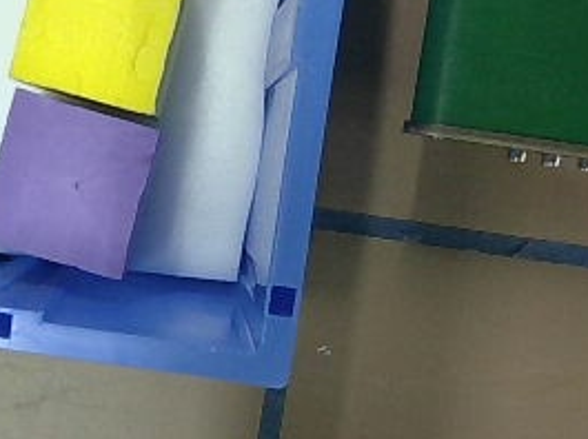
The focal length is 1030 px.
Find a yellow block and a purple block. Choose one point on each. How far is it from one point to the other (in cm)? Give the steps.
Yellow block: at (103, 3), depth ≈ 39.3 cm
Purple block: at (74, 162), depth ≈ 39.4 cm
Difference in the image plane ≈ 6.2 cm
Depth difference = 39.4 - 39.3 = 0.1 cm
Distance = √(difference in the image plane² + depth difference²) = √(6.2² + 0.1²) = 6.2 cm
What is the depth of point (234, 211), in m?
0.45
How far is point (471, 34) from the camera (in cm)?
40.5
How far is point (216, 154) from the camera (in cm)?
45.0
